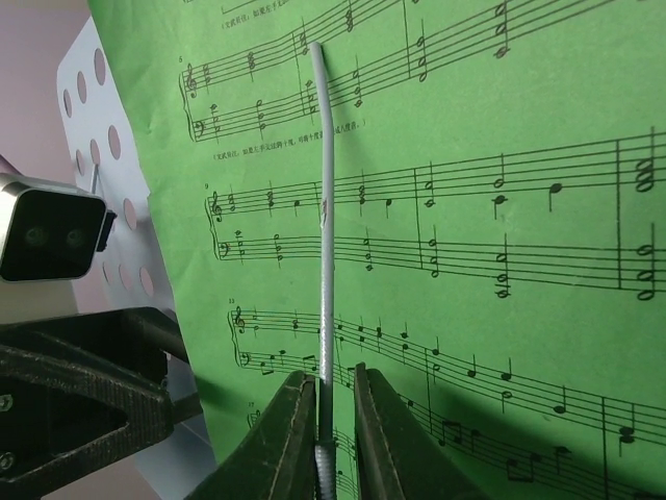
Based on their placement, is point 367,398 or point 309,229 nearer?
point 367,398

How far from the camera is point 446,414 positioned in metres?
0.098

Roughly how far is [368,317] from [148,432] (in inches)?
3.59

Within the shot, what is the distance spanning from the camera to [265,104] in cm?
12.0

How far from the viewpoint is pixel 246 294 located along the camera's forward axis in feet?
0.473

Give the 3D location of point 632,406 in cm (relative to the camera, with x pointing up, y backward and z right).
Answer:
(-2.7, -7.0, 5.1)

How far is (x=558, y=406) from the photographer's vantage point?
0.078 meters

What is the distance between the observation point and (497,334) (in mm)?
84

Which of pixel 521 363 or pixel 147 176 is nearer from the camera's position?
pixel 521 363

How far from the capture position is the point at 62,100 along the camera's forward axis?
0.968ft

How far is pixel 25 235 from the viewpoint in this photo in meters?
0.171

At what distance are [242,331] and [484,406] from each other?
0.090m

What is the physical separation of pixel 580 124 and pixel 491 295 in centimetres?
3.5

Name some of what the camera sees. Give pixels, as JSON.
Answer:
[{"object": "wire", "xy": [327, 207]}]

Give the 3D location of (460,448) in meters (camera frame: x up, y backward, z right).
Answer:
(-0.048, -0.098, 0.031)

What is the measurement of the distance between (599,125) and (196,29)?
11.7 cm

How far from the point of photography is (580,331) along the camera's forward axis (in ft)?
0.238

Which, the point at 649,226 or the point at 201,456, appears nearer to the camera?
the point at 649,226
